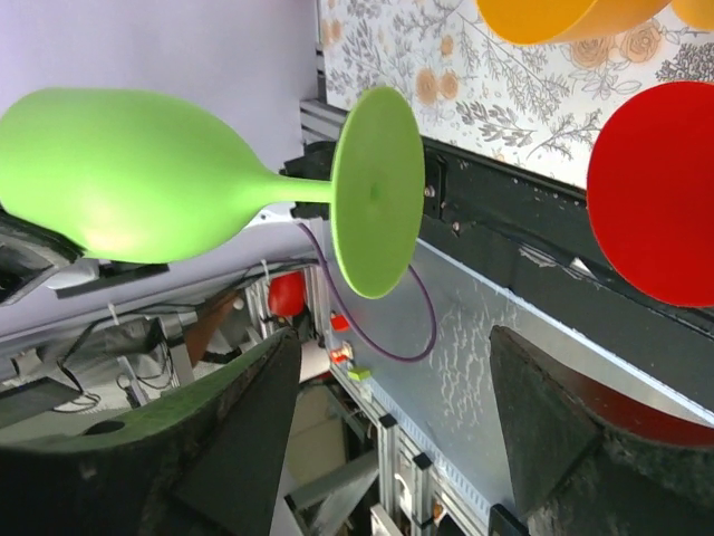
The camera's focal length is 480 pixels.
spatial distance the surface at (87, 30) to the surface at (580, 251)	688 mm
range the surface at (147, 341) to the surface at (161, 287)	103 mm
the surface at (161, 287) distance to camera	880 mm
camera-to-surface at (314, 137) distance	851 mm
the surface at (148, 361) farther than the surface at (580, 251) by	494 mm
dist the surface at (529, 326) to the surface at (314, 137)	524 mm
